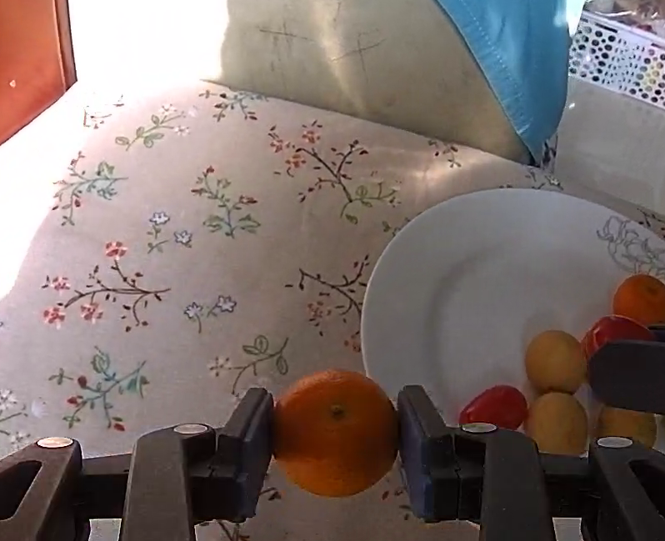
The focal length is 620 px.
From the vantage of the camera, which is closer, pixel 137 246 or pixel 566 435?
pixel 566 435

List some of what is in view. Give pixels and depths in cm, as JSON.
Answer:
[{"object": "orange", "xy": [336, 433], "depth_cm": 13.9}]

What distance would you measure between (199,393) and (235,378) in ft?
0.053

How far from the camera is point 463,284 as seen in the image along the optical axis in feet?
0.968

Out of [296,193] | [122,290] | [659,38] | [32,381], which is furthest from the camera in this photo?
[659,38]

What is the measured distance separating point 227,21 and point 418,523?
0.977 feet

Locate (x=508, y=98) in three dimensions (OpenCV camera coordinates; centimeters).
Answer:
(10.0, -9.7, 33.5)

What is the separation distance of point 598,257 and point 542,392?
10.3 cm

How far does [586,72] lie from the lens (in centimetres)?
115.9

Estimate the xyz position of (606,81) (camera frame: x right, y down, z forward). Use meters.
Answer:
(0.565, -0.388, 1.155)

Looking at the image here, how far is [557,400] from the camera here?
0.764ft

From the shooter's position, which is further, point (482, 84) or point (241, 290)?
point (482, 84)

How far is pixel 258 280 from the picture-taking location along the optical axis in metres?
0.291

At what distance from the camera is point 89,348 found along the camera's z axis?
25.9 centimetres

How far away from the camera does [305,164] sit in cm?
34.5

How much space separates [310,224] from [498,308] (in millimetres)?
104

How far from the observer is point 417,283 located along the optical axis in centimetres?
28.6

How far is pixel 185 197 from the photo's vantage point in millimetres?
322
